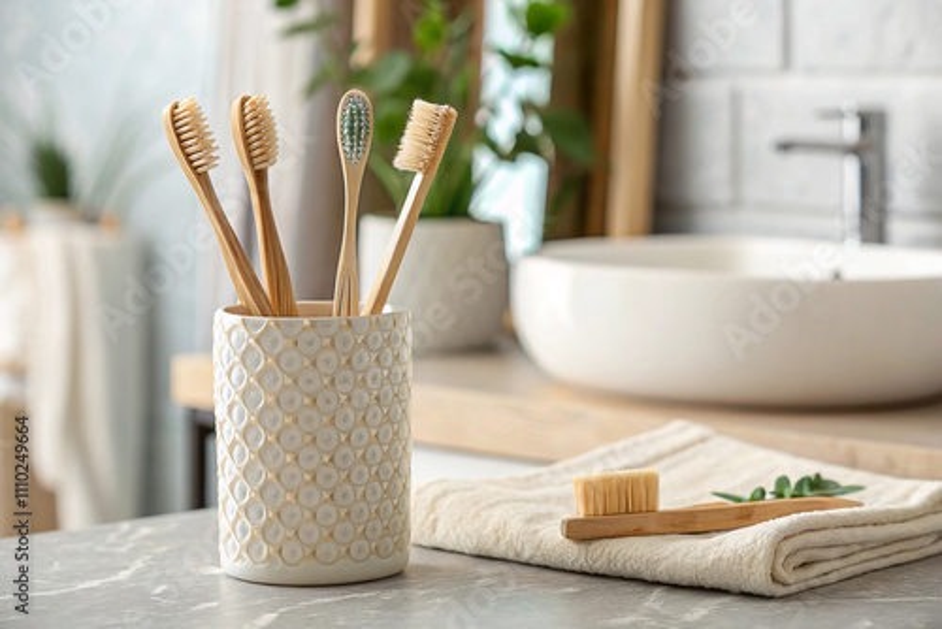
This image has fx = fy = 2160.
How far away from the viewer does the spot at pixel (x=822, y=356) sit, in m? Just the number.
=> 1.22
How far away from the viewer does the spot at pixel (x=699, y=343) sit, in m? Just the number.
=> 1.22
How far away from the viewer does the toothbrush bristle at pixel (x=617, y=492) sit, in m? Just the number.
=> 0.86
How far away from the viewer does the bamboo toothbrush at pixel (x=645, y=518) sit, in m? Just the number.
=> 0.86
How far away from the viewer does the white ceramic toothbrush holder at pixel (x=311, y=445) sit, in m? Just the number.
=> 0.84
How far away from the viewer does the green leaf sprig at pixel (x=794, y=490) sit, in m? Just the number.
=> 0.92
